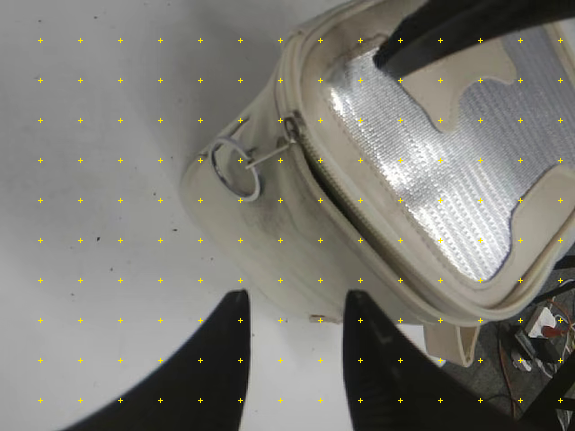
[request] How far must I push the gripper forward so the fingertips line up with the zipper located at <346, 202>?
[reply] 4.9 cm
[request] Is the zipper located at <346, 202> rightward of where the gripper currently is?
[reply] Yes
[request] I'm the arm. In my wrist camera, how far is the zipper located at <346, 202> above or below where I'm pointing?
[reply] Up: 1.8 cm
